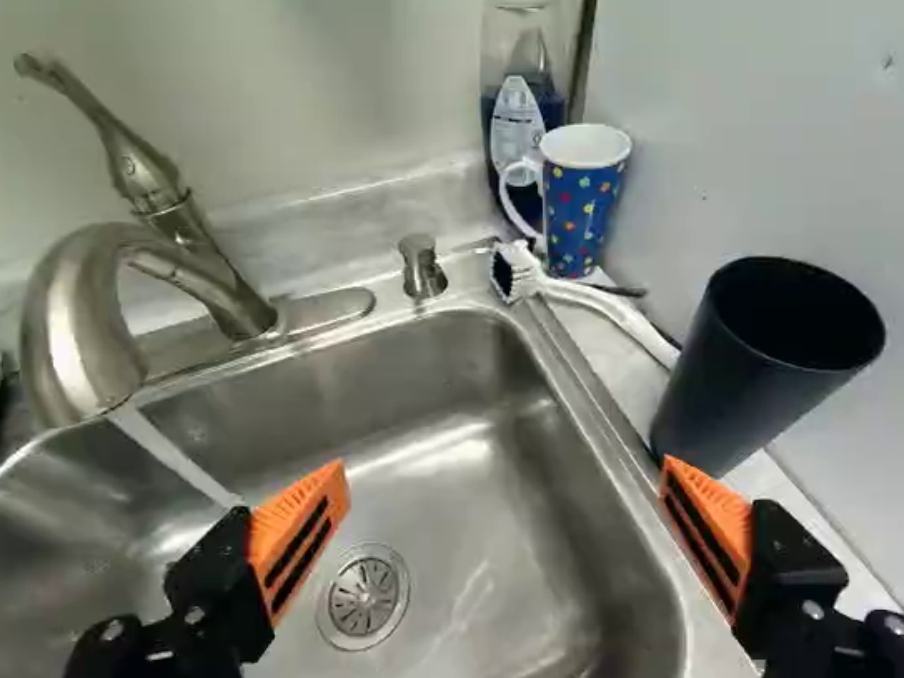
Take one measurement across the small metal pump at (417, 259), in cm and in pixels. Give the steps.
Physical size ≈ 7.2 cm
Opposite edges: (410, 236), (429, 298)
Size in pixels = √((429 - 410)² + (298 - 236)²) = 65 px
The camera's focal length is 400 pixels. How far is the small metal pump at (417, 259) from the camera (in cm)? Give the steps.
Distance from the camera = focal length × physical size / size in pixels = 400 × 7.2 / 65 = 44.3 cm
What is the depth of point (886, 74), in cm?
19.4
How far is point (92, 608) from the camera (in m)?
0.401
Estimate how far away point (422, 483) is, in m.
0.549
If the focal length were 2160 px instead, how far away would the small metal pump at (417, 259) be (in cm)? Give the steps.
Distance from the camera = focal length × physical size / size in pixels = 2160 × 7.2 / 65 = 239.3 cm
